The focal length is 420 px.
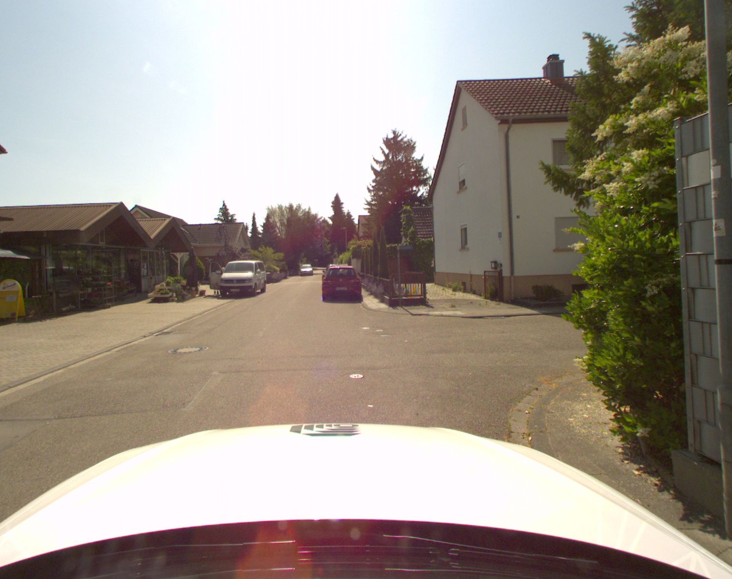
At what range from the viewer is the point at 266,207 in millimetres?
66843

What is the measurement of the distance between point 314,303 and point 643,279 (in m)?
14.3

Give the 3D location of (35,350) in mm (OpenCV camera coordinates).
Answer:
(-7055, 1288, 8292)

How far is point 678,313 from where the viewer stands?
2944 mm

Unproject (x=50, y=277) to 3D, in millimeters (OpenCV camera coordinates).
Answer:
(-12798, -454, 15623)

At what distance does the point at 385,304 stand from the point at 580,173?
11.3 metres

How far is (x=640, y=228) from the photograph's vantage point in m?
3.55

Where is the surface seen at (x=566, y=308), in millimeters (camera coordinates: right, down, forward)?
(1855, 160, 4227)

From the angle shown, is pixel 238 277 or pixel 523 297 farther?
pixel 238 277

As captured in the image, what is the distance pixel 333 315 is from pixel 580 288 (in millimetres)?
9540

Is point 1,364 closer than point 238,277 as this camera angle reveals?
Yes

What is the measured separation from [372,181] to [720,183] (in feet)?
191

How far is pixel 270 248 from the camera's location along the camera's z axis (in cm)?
5904

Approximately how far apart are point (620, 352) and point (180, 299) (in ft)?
67.3

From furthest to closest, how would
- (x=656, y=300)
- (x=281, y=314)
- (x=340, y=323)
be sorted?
1. (x=281, y=314)
2. (x=340, y=323)
3. (x=656, y=300)

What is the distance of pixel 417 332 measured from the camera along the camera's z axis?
9574mm

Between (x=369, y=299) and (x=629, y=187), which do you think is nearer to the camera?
(x=629, y=187)

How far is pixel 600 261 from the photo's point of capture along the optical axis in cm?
357

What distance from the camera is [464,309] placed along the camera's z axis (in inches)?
546

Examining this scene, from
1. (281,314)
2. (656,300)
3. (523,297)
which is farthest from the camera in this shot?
(523,297)

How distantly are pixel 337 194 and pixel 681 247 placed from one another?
6851 cm

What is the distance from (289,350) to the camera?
25.0ft

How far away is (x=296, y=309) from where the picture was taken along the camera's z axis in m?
14.8
